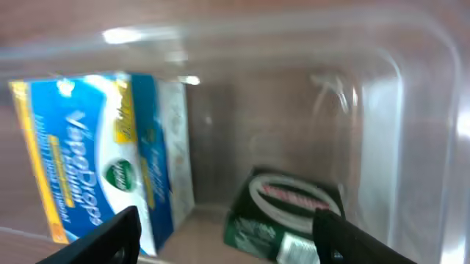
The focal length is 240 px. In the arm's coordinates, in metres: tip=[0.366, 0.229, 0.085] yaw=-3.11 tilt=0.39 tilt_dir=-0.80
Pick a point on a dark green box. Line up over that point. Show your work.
Dark green box: pixel (290, 215)
Spot straight below the gripper: (266, 158)
Gap right in the picture ≈ 0.021 m
Gap up in the picture ≈ -0.016 m
Picture right, in the arm's axes = (cos(yaw), sin(yaw)) = (cos(-3.11), sin(-3.11)) = (-1.000, -0.032)
Picture up, in the arm's axes = (-sin(yaw), cos(yaw)) = (0.032, -1.000)
Move = gap right * picture right + gap up * picture up = 0.021 * (-1.000, -0.032) + (-0.016) * (0.032, -1.000) = (-0.022, 0.015) m
New position = tip + move = (0.366, 0.229) + (-0.022, 0.015) = (0.344, 0.244) m
Length of the move = sqrt((-0.022)^2 + 0.015^2) = 0.027 m
Lined up to begin with (within 0.02 m)? 0.027 >= 0.02, so no
